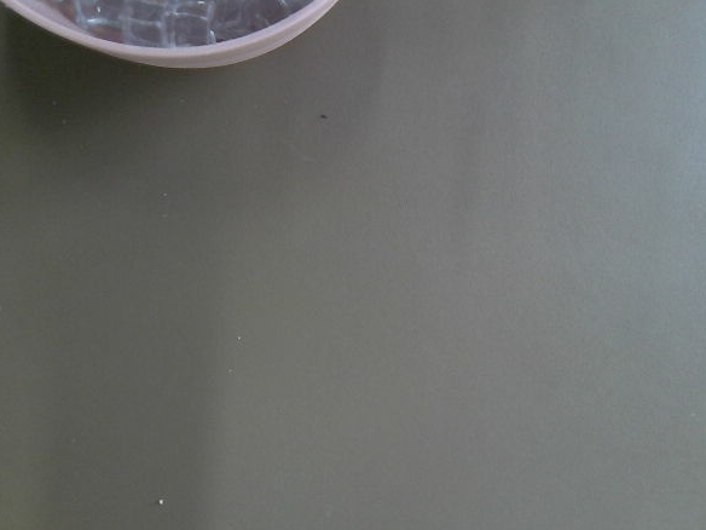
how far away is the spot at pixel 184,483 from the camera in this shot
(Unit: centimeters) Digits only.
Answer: 31.5
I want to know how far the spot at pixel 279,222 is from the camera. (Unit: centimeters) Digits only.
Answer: 31.3
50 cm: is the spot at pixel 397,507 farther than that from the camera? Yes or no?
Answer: No
